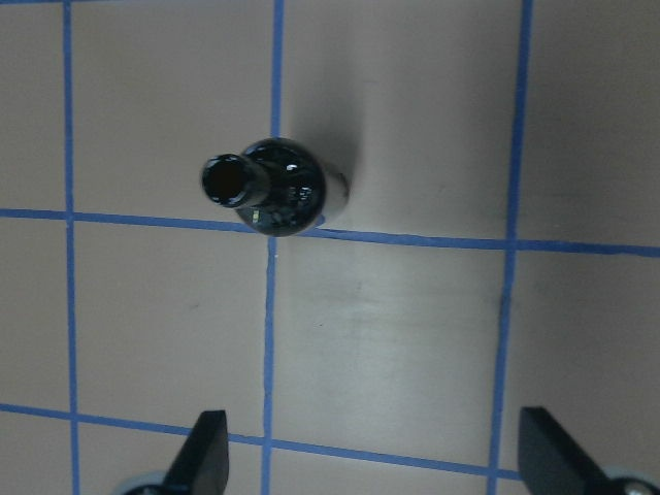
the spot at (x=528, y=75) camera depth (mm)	449
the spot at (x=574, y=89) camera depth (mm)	444
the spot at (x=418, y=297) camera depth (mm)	486
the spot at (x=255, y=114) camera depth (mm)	494
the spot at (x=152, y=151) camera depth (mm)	517
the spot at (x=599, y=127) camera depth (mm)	444
